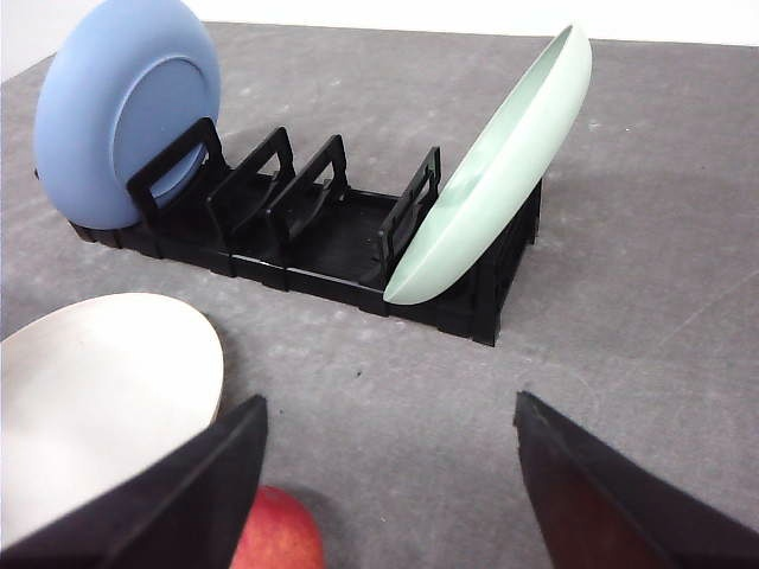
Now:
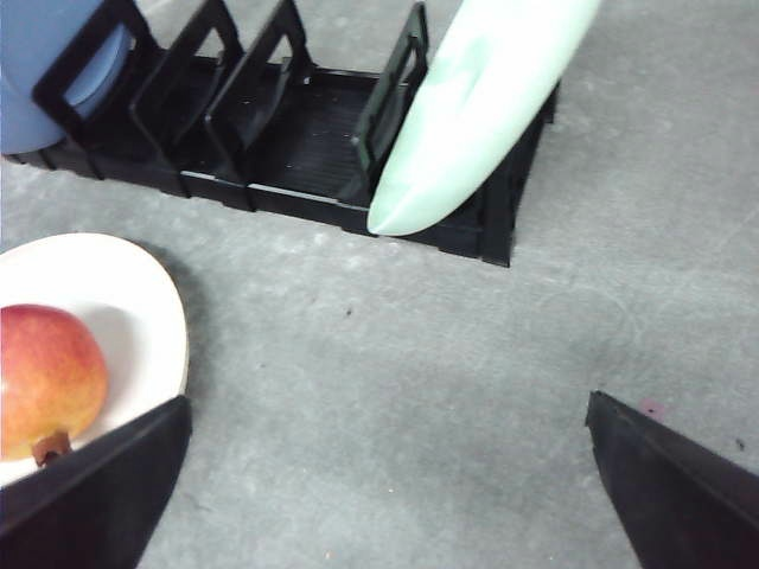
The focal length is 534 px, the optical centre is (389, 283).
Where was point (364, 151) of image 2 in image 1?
[386, 243]
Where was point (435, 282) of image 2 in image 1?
[433, 354]
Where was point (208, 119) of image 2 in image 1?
[268, 211]
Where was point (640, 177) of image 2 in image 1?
[601, 287]
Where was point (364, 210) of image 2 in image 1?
[380, 292]
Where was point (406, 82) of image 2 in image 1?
[420, 203]
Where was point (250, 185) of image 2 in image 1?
[289, 268]
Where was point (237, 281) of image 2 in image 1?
[266, 343]
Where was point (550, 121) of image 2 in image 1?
[532, 242]
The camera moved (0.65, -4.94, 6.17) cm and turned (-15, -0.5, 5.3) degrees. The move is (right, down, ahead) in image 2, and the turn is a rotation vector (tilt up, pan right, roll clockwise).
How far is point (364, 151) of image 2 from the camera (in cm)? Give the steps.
Same point in image 1: (386, 243)
Lens distortion: small
With the camera's turn undone = (386, 243) rotated by (15, 0.5, -5.3) degrees = (380, 97)
Parallax in y = 97 - 151 = -54 px
Pixels from centre = 97 - 283 = -186 px
Depth = (focal length * move down - pixels from centre * move ahead) / parallax = (534 * (-4.94) - (-186) * 6.17) / (-54) = (-2637.96 - (-1147.62)) / (-54) = -1490.34 / (-54) = 27.6 cm
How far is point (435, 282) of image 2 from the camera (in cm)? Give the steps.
Same point in image 1: (433, 354)
Lens distortion: small
With the camera's turn undone = (433, 354) rotated by (15, 0.5, -5.3) degrees = (438, 209)
Parallax in y = 209 - 282 = -73 px
Pixels from centre = 209 - 283 = -74 px
Depth = (focal length * move down - pixels from centre * move ahead) / parallax = (534 * (-4.94) - (-74) * 6.17) / (-73) = (-2637.96 - (-456.58)) / (-73) = -2181.38 / (-73) = 29.9 cm
